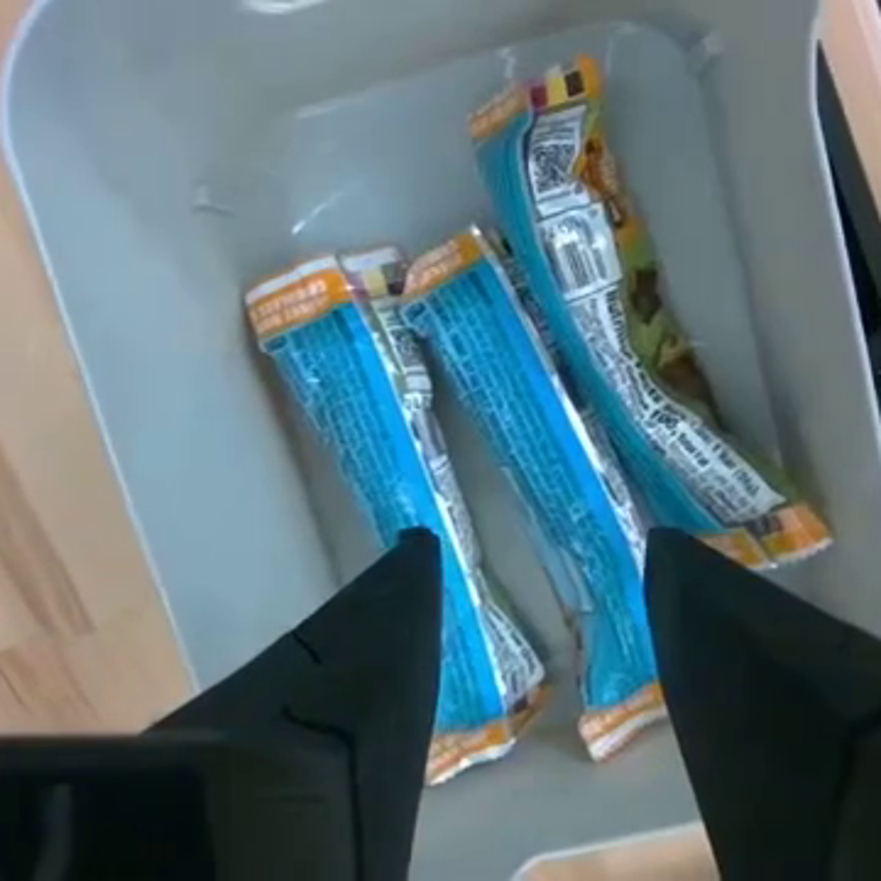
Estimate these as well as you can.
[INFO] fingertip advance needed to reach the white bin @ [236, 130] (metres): 0.108
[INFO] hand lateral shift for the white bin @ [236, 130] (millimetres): left: 70
